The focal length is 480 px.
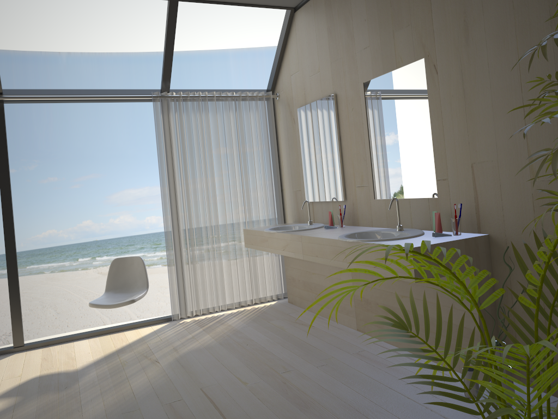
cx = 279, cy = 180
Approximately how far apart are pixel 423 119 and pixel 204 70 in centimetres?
1252

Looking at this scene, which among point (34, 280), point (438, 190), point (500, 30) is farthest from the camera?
point (34, 280)

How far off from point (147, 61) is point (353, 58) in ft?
39.2

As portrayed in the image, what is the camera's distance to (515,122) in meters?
2.42

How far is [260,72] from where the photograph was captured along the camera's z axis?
49.1 ft

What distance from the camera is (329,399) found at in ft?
8.32

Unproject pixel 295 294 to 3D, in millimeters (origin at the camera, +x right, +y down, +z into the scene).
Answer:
(153, 1087, 4590)

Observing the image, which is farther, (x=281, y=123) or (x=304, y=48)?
(x=281, y=123)

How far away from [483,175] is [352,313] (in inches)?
62.3

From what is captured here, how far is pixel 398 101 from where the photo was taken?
322cm

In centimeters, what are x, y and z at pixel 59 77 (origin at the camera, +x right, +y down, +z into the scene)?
(-621, -290, 1363)

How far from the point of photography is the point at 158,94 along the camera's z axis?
438cm

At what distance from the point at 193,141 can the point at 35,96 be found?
136 centimetres

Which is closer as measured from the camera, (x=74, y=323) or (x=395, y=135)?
(x=395, y=135)

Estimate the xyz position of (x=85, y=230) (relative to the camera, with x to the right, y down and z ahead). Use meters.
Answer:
(-5.50, 1.42, 13.69)

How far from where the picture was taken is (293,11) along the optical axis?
442 cm

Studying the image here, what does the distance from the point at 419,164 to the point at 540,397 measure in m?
2.11

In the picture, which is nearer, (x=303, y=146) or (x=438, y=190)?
(x=438, y=190)

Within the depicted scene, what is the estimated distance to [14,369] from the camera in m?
3.49

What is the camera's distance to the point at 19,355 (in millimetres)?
3813

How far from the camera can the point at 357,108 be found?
365 cm

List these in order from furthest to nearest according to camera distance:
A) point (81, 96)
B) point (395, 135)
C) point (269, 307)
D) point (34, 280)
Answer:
point (34, 280) > point (269, 307) > point (81, 96) > point (395, 135)

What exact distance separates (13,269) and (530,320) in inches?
148
